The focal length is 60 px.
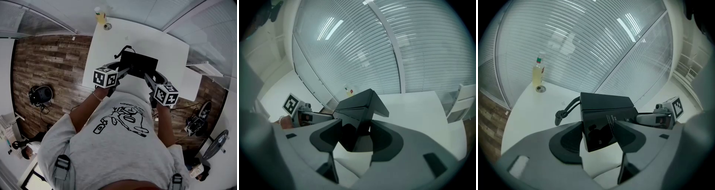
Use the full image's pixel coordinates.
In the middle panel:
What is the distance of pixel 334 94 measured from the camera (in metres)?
1.016

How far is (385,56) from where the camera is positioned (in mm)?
314

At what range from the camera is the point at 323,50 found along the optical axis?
465mm

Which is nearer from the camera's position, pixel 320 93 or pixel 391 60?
pixel 391 60

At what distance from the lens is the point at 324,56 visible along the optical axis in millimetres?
521

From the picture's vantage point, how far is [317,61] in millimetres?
622

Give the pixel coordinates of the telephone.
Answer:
(357, 111)

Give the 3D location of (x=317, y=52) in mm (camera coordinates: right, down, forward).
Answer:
(-487, -510, 507)

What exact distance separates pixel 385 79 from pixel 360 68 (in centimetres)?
22.8

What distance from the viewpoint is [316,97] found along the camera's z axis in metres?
2.315

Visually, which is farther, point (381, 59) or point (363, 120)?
point (381, 59)

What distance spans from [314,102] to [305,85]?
0.918 meters

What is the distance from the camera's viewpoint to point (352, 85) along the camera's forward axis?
0.638 meters

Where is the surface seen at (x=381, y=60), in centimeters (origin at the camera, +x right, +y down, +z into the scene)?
(16.5, -23.8, 33.9)

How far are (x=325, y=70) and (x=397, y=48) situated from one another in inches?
31.88

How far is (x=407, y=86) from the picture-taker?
35.9 cm

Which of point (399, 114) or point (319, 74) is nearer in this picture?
point (399, 114)

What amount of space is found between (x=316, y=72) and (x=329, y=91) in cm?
42.1
